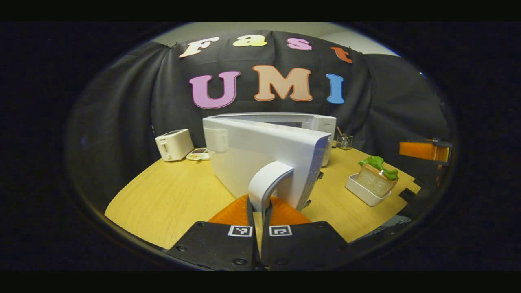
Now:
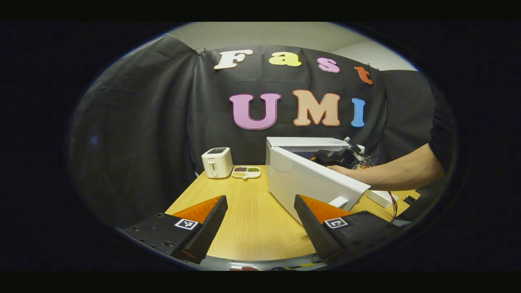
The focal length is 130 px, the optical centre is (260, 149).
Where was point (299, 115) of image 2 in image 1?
[260, 89]
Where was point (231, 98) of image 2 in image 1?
[191, 81]
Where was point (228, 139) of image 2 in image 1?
[190, 121]
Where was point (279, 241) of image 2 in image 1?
hidden
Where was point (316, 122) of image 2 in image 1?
[282, 96]
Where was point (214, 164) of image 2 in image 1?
[166, 145]
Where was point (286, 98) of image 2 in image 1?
[247, 74]
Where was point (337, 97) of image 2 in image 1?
[307, 71]
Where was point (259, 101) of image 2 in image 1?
[218, 79]
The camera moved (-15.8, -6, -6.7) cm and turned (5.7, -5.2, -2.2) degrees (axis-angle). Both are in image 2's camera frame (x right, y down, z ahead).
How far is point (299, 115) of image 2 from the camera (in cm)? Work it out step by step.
In image 1: (260, 89)
Lens distortion: too large to triangulate
Depth by eye ≈ 75.3 cm
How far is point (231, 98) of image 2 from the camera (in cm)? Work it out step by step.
In image 1: (191, 81)
Lens distortion: too large to triangulate
Depth by eye ≈ 72.2 cm
